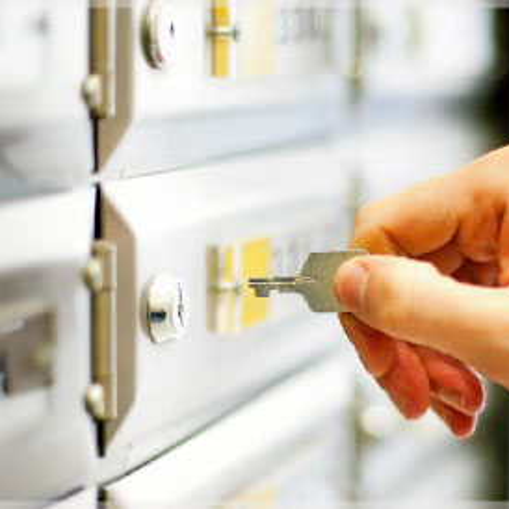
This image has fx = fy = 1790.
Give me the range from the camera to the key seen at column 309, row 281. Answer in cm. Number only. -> 59
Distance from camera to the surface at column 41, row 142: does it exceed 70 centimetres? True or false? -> false
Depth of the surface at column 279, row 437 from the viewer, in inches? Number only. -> 29
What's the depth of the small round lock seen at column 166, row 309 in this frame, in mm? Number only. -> 610
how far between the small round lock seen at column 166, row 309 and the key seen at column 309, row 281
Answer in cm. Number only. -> 5
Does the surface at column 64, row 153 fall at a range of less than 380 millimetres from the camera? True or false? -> false
